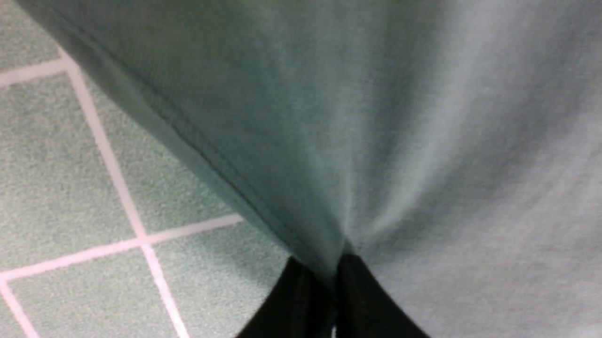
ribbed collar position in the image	Not in view
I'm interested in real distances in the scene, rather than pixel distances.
pixel x=131, y=152 ↔ pixel x=201, y=164 distance	2 cm
sensor-to-stitched hem @ x=202, y=155 distance	11 cm
